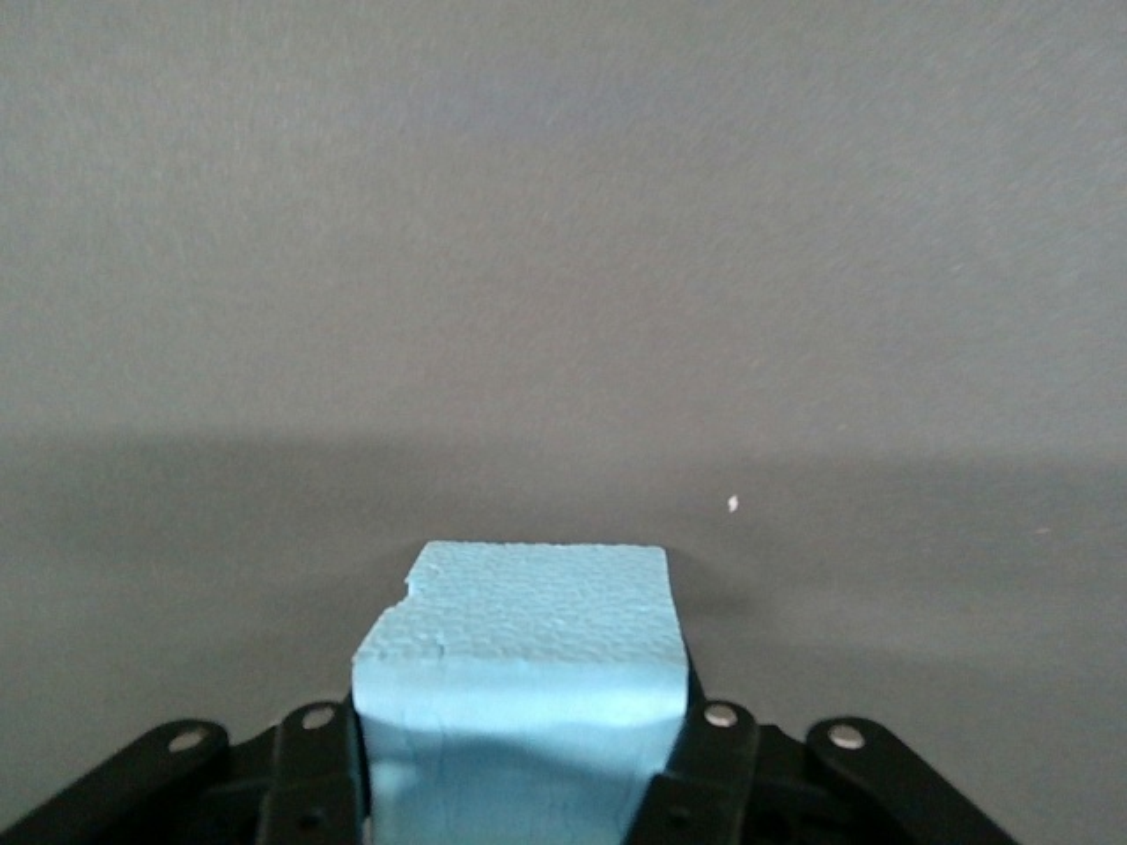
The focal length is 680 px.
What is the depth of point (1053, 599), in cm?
16.6
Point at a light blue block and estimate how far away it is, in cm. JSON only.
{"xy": [522, 685], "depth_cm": 11.0}
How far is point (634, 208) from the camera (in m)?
0.155
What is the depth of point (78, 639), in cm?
18.0
